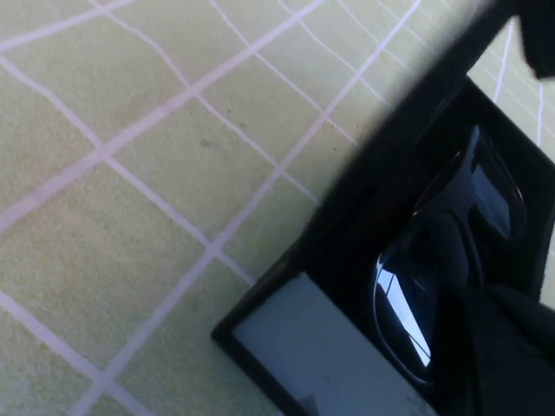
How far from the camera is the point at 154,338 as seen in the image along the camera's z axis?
4.73 inches

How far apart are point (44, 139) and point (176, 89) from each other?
5.1 centimetres

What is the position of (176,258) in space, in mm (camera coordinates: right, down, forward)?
(-25, 11, 135)

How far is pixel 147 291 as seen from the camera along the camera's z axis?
0.412ft

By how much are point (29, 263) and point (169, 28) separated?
4.16 inches

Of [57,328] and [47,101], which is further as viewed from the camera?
[47,101]

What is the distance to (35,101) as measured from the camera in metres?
0.136

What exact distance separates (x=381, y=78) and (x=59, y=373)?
0.681ft

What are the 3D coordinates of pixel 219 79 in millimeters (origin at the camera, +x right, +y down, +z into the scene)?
(-19, -48, 186)

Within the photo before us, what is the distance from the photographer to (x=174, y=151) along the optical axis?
15.5 centimetres

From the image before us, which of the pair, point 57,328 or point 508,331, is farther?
point 57,328

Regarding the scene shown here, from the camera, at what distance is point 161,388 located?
0.115 m

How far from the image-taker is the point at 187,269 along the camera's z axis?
0.135m

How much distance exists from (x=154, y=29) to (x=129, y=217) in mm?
79

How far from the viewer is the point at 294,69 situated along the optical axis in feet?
0.717

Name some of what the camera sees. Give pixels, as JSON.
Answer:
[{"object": "dark glossy-lensed glasses", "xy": [434, 285]}]

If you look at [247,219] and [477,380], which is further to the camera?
[247,219]

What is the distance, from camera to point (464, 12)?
40.4cm
